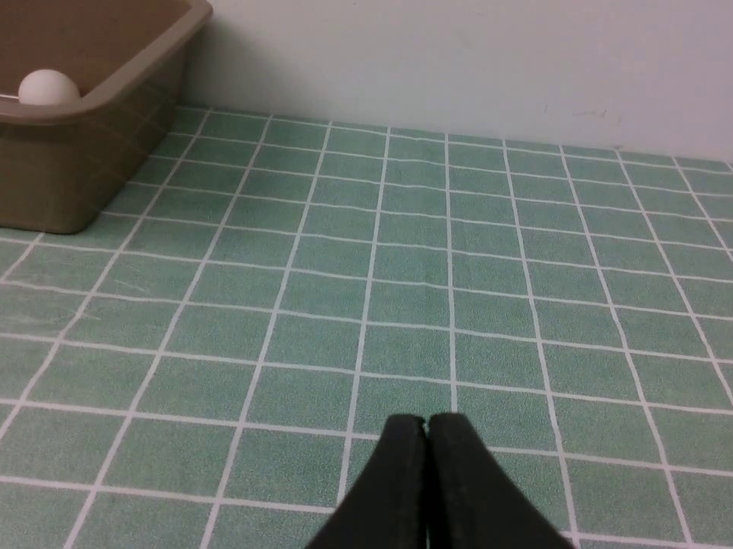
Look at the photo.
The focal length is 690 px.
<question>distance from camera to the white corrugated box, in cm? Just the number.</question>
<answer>not in this picture</answer>
<question>At which pixel can you see the box, and how far away, in cm?</question>
<answer>column 39, row 175, 38.0 cm</answer>
